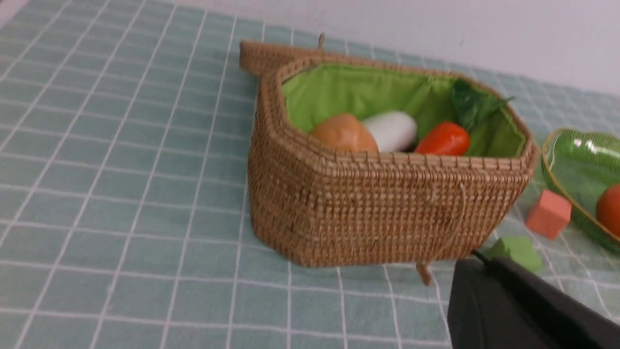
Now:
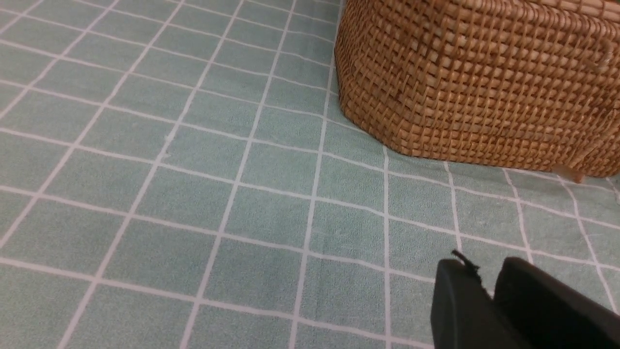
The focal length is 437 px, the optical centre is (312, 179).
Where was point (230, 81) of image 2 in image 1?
[159, 220]
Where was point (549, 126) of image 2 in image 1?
[408, 235]
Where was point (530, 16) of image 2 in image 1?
[373, 175]
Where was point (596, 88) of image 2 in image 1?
[435, 209]
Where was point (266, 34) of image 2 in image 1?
[189, 164]
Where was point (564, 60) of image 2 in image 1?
[405, 196]
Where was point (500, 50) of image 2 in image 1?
[357, 197]
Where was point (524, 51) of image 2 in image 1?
[375, 195]
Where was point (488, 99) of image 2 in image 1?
[357, 225]
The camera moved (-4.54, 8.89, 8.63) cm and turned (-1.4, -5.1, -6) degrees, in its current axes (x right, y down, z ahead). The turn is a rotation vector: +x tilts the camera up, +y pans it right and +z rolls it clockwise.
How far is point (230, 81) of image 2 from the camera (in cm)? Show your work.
In image 1: (159, 220)
Lens distortion: small
Without the rotation = (159, 220) rotated by (1.4, 5.1, 6) degrees = (199, 195)
Parallax in y = 195 - 81 = 114 px
Pixels from centre = 195 - 179 = 16 px
Depth = (focal length * move down - pixels from centre * move ahead) / parallax = (437 * 8.89 - 16 * 8.63) / 114 = (3884.93 - 138.08) / 114 = 3746.85 / 114 = 32.9 cm
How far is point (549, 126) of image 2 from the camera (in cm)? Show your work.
In image 1: (408, 235)
Lens distortion: small
Without the rotation = (408, 235) rotated by (1.4, 5.1, 6) degrees = (443, 237)
Parallax in y = 237 - 126 = 111 px
Pixels from centre = 237 - 179 = 58 px
Depth = (focal length * move down - pixels from centre * move ahead) / parallax = (437 * 8.89 - 58 * 8.63) / 111 = (3884.93 - 500.54) / 111 = 3384.39 / 111 = 30.5 cm
